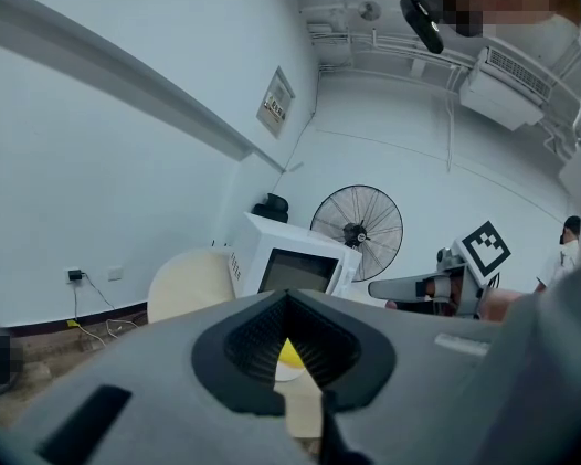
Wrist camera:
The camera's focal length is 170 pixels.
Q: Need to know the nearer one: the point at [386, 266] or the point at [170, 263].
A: the point at [170, 263]
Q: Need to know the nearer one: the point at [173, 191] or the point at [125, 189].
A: the point at [125, 189]
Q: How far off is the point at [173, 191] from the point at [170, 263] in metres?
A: 0.63 m
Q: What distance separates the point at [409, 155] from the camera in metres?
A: 1.51 m
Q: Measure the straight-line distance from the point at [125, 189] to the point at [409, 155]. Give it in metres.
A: 2.46 m
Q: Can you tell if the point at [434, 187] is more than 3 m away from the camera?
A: no
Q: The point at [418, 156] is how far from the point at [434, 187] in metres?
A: 0.38 m
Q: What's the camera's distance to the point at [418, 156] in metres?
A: 1.47 m
